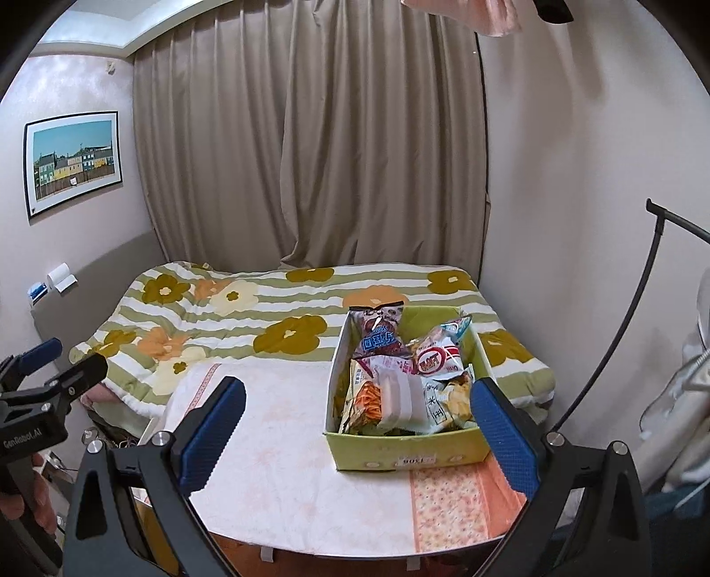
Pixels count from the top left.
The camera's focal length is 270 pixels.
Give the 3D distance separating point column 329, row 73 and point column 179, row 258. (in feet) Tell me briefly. approx 4.3 ft
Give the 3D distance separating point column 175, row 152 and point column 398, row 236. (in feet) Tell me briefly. approx 4.3 ft
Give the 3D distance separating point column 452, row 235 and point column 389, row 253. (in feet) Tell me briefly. approx 1.1 ft
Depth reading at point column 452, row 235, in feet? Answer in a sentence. I'd say 4.2 ft.
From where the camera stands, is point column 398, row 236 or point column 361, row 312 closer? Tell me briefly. Point column 361, row 312.
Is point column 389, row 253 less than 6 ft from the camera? yes
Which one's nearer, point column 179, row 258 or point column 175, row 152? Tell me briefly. Point column 175, row 152, it seems.
